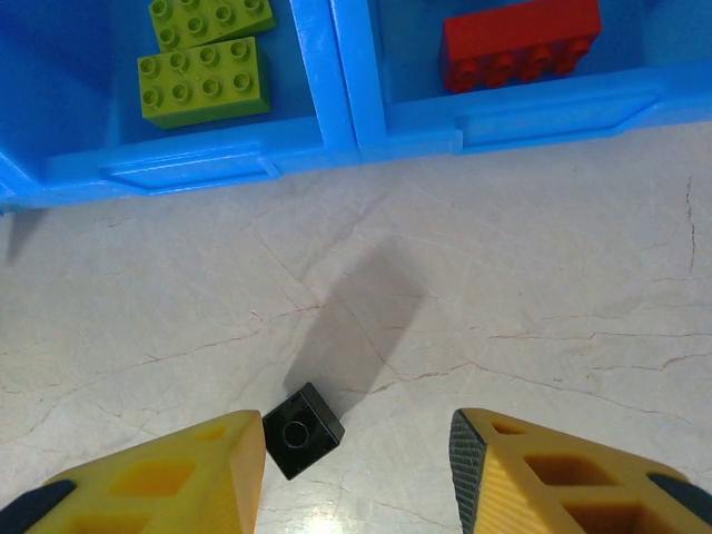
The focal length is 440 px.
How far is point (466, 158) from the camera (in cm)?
22.2
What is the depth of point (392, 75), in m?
0.223
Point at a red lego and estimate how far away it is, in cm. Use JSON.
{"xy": [521, 42], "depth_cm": 18.5}
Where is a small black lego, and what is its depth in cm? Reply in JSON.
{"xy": [303, 429], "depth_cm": 20.8}
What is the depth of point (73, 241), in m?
0.251
